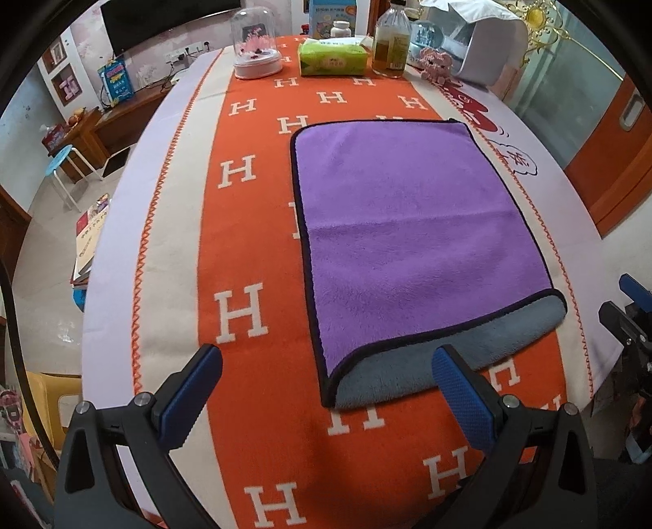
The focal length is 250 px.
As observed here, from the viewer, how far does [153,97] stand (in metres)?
1.17

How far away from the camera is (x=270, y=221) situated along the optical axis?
0.796 feet

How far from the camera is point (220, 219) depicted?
243 mm

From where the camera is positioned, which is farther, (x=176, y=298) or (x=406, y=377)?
(x=176, y=298)

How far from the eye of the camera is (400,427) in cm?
17.0

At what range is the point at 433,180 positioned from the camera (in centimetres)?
26.6

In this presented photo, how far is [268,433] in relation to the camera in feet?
0.55

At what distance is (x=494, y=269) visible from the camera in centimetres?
22.1

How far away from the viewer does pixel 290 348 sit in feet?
0.64

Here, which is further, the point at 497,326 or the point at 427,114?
the point at 427,114

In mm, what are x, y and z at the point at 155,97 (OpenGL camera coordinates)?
(-1266, 1334, -1178)

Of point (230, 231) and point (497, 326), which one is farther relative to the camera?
point (230, 231)

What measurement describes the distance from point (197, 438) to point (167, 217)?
23.6 centimetres

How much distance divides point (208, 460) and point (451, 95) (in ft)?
2.38

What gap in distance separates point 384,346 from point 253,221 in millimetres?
172

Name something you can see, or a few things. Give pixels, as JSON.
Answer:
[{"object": "bottle", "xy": [391, 45]}, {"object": "green tissue pack", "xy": [332, 59]}, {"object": "glass dome", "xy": [257, 49]}]

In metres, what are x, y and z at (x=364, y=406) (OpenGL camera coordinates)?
(0.032, -0.104, -0.177)

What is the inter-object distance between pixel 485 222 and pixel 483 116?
13.60 inches
